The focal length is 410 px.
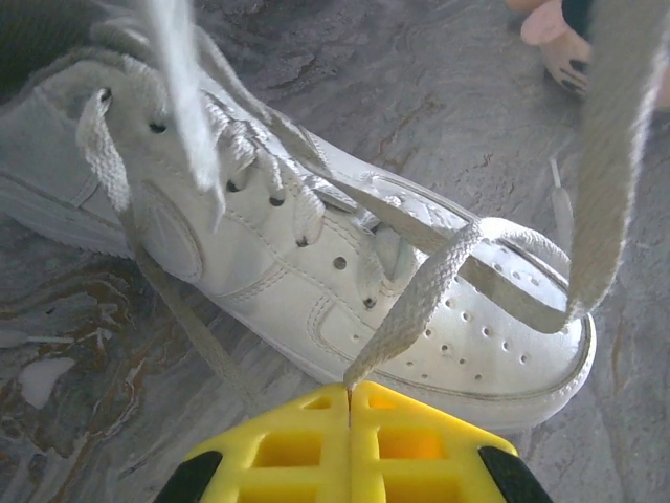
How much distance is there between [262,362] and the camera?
0.582 feet

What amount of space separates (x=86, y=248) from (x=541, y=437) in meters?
0.221

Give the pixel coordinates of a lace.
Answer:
[418, 304]

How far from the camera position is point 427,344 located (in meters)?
0.123

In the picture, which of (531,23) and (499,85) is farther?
(499,85)

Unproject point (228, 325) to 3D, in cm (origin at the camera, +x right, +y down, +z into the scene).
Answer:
(-5.0, 3.3, 18.4)

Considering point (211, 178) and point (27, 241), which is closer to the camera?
point (211, 178)

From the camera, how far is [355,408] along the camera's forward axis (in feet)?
0.252

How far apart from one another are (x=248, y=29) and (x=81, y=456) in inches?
10.04

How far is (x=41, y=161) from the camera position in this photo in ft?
0.393

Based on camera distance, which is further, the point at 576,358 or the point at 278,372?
the point at 278,372

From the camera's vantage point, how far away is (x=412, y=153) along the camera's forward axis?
230mm

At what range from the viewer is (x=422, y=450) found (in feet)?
0.236

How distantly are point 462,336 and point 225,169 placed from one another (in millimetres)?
86

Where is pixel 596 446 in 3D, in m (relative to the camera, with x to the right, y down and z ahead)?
(0.106, 0.080, 0.168)

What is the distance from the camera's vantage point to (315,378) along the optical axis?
0.546ft

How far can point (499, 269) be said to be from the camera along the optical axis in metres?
0.141
